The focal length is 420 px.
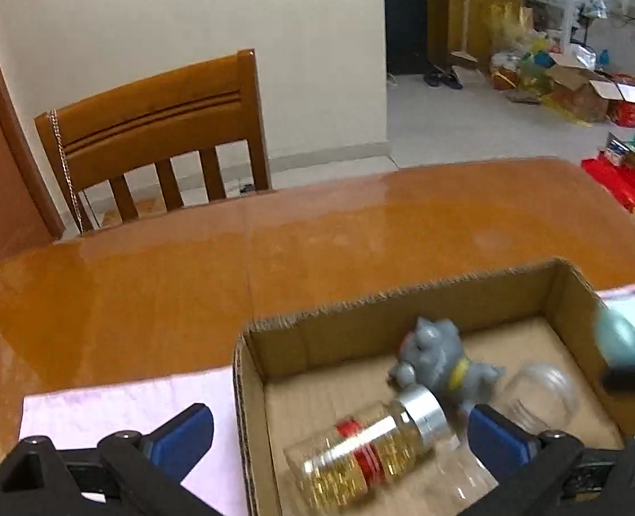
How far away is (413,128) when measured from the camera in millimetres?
2386

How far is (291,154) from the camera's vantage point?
2.072 m

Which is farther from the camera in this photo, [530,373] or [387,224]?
[387,224]

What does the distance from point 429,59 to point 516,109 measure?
1168 mm

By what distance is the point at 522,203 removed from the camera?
466mm

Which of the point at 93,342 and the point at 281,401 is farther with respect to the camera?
the point at 93,342

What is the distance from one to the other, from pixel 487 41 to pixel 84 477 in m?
3.922

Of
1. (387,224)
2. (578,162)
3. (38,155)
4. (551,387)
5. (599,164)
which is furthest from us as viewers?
(578,162)

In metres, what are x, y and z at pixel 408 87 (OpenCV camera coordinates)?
(0.677, -1.329, 3.004)

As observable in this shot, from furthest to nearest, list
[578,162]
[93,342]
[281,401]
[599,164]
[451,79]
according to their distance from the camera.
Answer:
[451,79], [578,162], [599,164], [93,342], [281,401]

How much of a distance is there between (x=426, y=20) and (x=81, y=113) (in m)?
3.549

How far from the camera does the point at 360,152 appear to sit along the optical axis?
212.0 cm

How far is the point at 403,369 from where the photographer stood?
0.258 meters

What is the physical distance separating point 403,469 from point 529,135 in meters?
2.601

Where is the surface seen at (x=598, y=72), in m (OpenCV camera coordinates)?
(2.380, -1.712, 2.804)

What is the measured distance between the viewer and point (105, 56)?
1547mm

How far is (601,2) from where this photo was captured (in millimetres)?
2861

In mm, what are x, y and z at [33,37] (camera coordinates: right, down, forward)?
(-1271, -1031, 1370)

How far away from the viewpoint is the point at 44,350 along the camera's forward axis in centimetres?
35.5

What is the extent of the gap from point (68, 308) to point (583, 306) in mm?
485

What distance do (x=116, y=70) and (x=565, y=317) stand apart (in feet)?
6.358

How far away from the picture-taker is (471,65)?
10.512 feet

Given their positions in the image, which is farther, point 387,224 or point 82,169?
point 82,169
